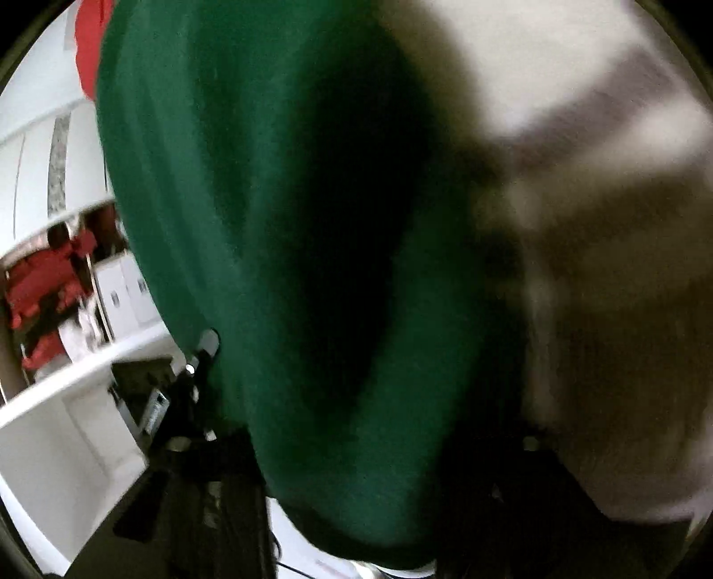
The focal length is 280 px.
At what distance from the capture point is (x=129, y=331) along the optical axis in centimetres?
119.0

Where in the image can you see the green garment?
[285,249]
